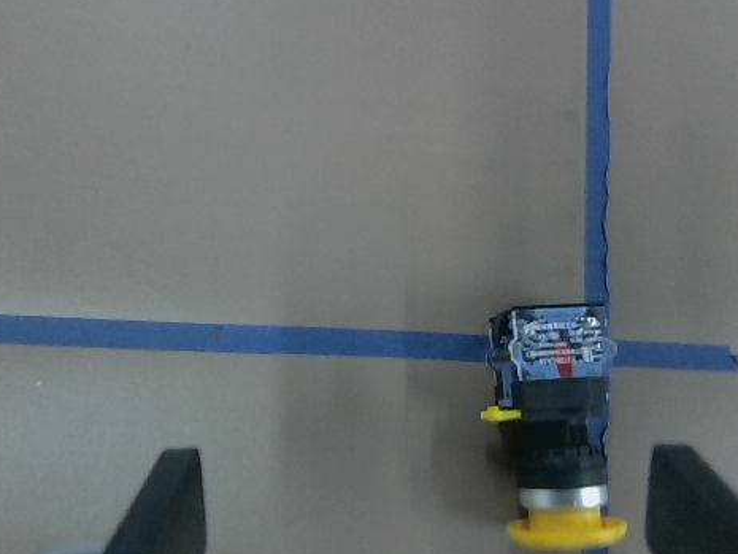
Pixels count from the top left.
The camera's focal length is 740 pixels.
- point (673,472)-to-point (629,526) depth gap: 5.4 in
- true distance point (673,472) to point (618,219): 6.6 in
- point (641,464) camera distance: 10.8 in
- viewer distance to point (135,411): 9.9 in
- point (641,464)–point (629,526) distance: 0.9 in
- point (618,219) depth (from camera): 11.2 in
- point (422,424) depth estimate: 10.4 in
